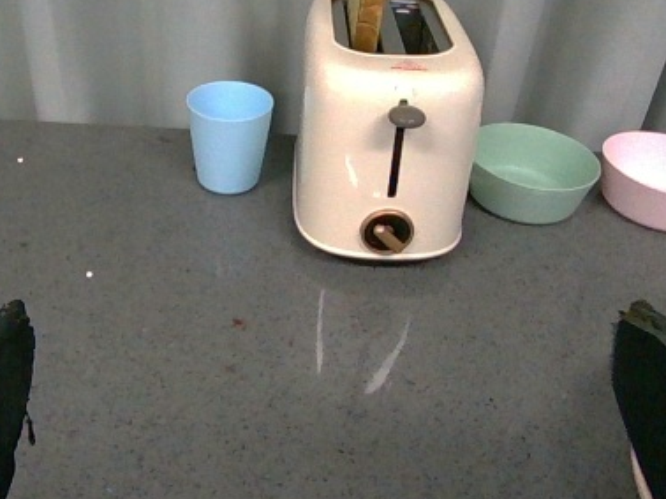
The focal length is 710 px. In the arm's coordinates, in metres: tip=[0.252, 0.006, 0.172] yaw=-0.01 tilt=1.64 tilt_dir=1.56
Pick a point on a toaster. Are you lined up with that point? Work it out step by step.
Toaster: at (392, 111)
Going straight down, the gripper lands: below the image
Gap right in the image ~ 0.086 m
Gap up in the image ~ 0.360 m
Image right, in the arm's axes = (cos(yaw), sin(yaw)) = (cos(-0.01), sin(-0.01)) = (1.000, -0.010)
Image up, in the arm's axes = (-sin(yaw), cos(yaw)) = (0.010, 1.000)
Move = gap right * image right + gap up * image up = 0.086 * (1.000, -0.010) + 0.360 * (0.010, 1.000) = (0.090, 0.359) m
Target = tip + move = (0.252, 0.006) + (0.090, 0.359) = (0.342, 0.365) m
Distance to move = sqrt(0.090**2 + 0.359**2) = 0.370 m
Lined up (within 0.02 m)? 0.370 >= 0.02, so no
